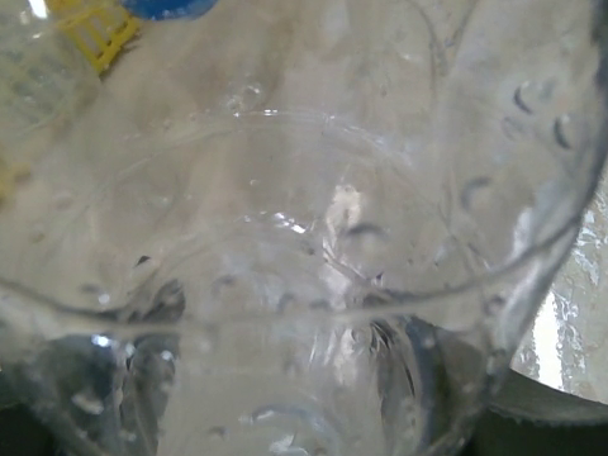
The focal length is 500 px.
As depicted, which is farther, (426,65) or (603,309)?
(426,65)

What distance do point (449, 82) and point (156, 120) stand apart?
0.302 metres

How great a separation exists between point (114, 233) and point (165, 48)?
0.214m

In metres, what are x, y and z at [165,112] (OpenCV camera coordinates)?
(-0.148, -0.124, 0.522)

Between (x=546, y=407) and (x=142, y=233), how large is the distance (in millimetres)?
443

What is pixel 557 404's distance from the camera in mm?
69

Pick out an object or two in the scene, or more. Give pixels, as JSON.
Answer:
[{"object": "clear bottle", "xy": [294, 290]}]

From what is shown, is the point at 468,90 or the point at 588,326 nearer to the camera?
the point at 588,326

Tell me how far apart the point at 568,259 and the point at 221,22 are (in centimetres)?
41.9

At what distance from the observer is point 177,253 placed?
1.503 ft

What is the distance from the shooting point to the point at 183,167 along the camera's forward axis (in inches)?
19.32

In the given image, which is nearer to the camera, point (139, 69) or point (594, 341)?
point (594, 341)

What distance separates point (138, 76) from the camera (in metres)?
0.535

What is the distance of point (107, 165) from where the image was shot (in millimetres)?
503

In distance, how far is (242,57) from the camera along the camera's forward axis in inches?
20.43

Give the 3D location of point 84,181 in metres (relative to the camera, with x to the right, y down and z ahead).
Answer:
(-0.223, -0.047, 0.497)

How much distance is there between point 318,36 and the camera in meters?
0.514

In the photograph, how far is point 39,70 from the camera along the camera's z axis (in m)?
0.501
